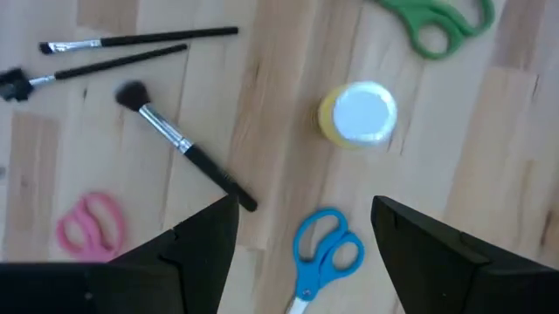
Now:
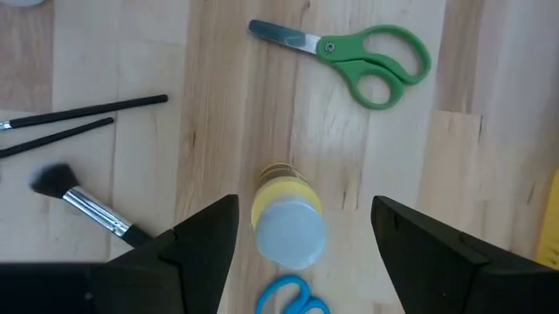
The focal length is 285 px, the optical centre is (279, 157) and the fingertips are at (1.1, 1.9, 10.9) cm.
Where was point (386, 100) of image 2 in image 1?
[443, 51]
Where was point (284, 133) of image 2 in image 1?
[341, 74]
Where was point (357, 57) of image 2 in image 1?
[421, 4]
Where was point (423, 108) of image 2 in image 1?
[479, 62]
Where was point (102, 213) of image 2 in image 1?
[169, 129]
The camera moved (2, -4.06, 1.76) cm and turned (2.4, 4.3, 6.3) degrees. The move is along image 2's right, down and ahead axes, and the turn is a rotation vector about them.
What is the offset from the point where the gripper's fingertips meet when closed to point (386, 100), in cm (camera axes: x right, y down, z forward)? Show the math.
In image 1: (443, 51)
Lens distortion: small
Corrected for the turn = (443, 51) rotated by (-2.4, -4.3, -6.3) degrees = (402, 53)
Shift in y = 53 - 100 = -47 px
Pixels from centre = 53 - 157 = -104 px
Depth = (focal length * move down - pixels from centre * move ahead) / shift = (285 * (-4.06) - (-104) * 1.76) / (-47) = (-1157.1 - (-183.04)) / (-47) = -974.06 / (-47) = 20.7 cm
Right of the camera = (x - centre x) * depth / focal length = (386 - 279) * 20.7 / 285 = 7.8 cm
Down from the camera = (y - centre y) * depth / focal length = (100 - 157) * 20.7 / 285 = -4.1 cm
From the fingertips = (right, down, depth) - fingertips = (7.8, -4.1, 20.7) - (1.1, 1.9, 10.9) = (6.7, -6.0, 9.8) cm
Between the fingers? no
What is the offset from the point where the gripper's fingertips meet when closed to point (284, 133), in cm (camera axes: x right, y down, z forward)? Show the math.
In image 1: (341, 74)
Lens distortion: small
Corrected for the turn = (341, 74) rotated by (-2.4, -4.3, -6.3) degrees = (310, 83)
Shift in y = 83 - 133 = -50 px
Pixels from centre = 83 - 157 = -74 px
Depth = (focal length * move down - pixels from centre * move ahead) / shift = (285 * (-4.06) - (-74) * 1.76) / (-50) = (-1157.1 - (-130.24)) / (-50) = -1026.86 / (-50) = 20.5 cm
Right of the camera = (x - centre x) * depth / focal length = (284 - 279) * 20.5 / 285 = 0.4 cm
Down from the camera = (y - centre y) * depth / focal length = (133 - 157) * 20.5 / 285 = -1.7 cm
From the fingertips = (right, down, depth) - fingertips = (0.4, -1.7, 20.5) - (1.1, 1.9, 10.9) = (-0.7, -3.6, 9.6) cm
Between the fingers? no
